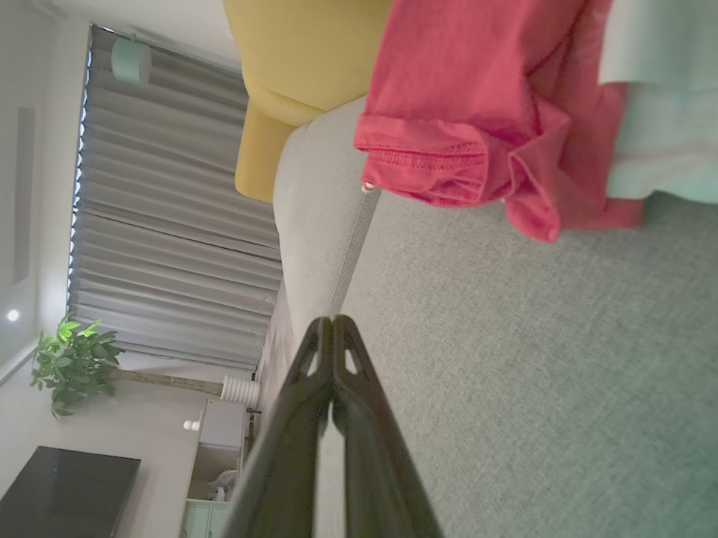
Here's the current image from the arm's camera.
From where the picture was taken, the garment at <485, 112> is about 5.7 inches away.
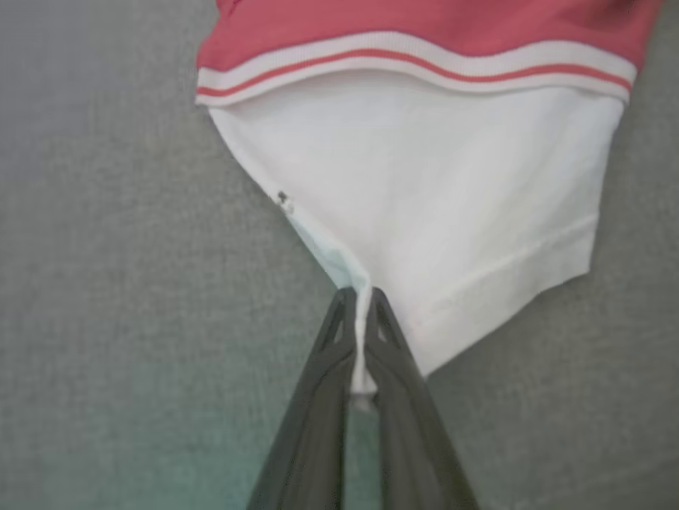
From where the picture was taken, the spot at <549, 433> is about 3.5 inches away.
